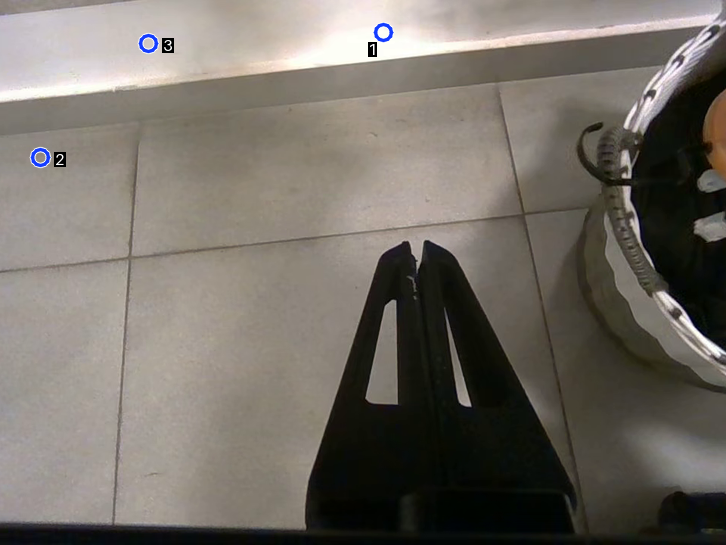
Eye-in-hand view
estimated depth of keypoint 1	71.8 cm
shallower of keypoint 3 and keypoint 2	keypoint 3
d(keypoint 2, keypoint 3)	30.1 cm
